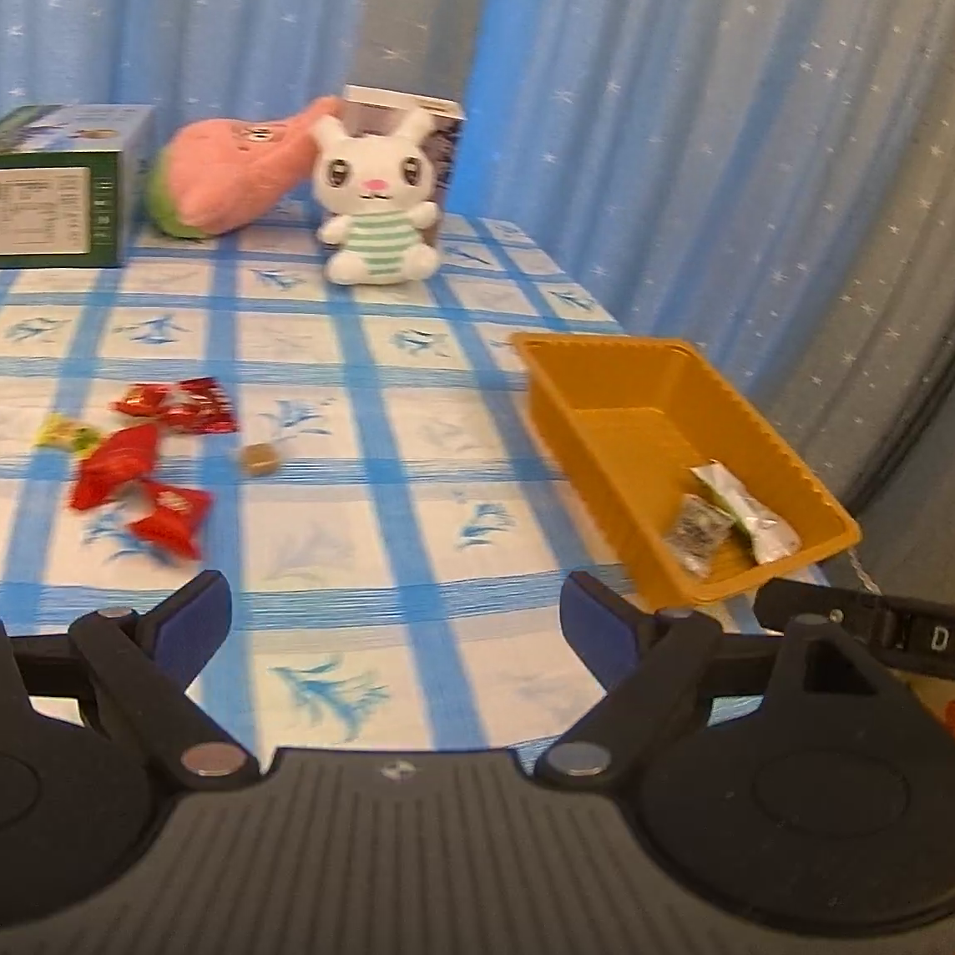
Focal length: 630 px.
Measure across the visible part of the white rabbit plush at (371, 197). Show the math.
Actual size ≈ 11.9 cm
Opposite edges: (318, 201), (430, 194)
Apparent size = √((430 - 318)² + (201 - 194)²) = 112 px
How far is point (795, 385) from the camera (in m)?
1.165
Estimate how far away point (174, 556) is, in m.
0.359
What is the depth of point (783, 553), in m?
0.429
